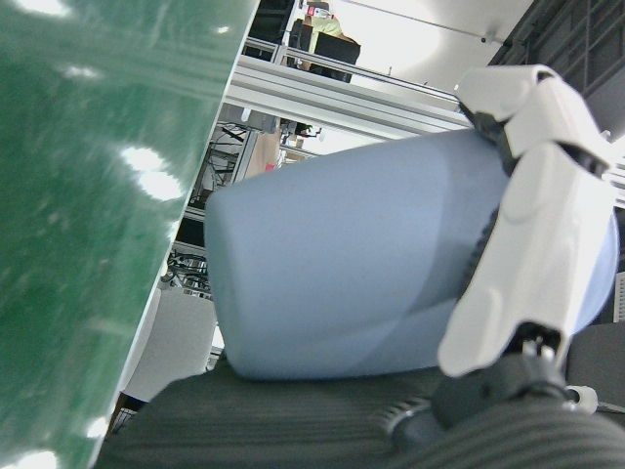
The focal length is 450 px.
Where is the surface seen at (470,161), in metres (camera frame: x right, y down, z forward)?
(0.038, -0.018, 0.109)

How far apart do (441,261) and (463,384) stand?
0.03m

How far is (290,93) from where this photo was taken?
59.4cm

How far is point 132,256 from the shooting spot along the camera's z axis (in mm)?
243

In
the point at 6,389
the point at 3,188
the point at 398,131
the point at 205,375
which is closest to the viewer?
the point at 205,375

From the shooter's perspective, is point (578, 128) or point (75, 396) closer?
point (578, 128)

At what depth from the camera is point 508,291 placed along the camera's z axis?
0.249 feet

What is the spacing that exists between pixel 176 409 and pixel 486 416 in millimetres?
60

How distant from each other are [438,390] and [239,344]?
0.05 metres

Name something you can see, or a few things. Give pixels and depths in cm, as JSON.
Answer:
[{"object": "cup", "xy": [361, 264], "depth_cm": 10.8}]

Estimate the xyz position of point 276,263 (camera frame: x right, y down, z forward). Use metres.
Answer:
(-0.009, 0.006, 0.108)

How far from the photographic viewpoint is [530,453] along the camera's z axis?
6.7 centimetres

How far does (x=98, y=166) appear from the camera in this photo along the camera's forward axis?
18.3 cm

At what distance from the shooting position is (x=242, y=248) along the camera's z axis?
108mm

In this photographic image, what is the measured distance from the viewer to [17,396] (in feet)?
0.56

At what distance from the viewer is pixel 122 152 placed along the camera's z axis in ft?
0.66

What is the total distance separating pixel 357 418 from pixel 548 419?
36mm

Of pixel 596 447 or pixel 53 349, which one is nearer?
pixel 596 447
